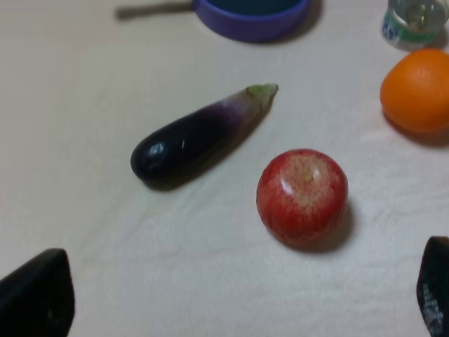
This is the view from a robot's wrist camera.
<question>Which side would I find the orange fruit at (415,87) on relative to my fingers, left or right? Answer in JSON.</question>
<answer>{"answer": "right"}</answer>
<question>how far ahead of the gripper tips is the orange fruit at (415,87) along its axis
[centimeters] Answer in JSON.</question>
<answer>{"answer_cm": 27.9}</answer>
<question>Lateral offset, tool tip to the red apple at (303,185), in centimeters? Answer in JSON. Use signs: + is right.</question>
<answer>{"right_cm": 5.5}</answer>
<question>How far is the red apple at (303,185) beyond where the jaws currently end, along the gripper axis, in centimeters? Answer in JSON.</question>
<answer>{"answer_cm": 19.5}</answer>
